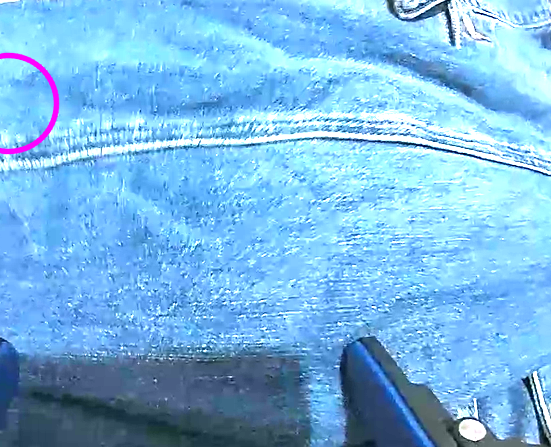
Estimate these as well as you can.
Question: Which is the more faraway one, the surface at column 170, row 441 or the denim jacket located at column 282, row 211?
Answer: My answer is the denim jacket located at column 282, row 211.

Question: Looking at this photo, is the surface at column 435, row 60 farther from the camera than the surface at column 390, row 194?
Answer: Yes.

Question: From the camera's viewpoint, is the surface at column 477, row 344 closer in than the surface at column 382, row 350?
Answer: No.

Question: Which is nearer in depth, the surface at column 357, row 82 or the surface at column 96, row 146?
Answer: The surface at column 96, row 146 is the nearer one.

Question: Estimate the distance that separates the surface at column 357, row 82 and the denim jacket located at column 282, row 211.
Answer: approx 7.3 cm

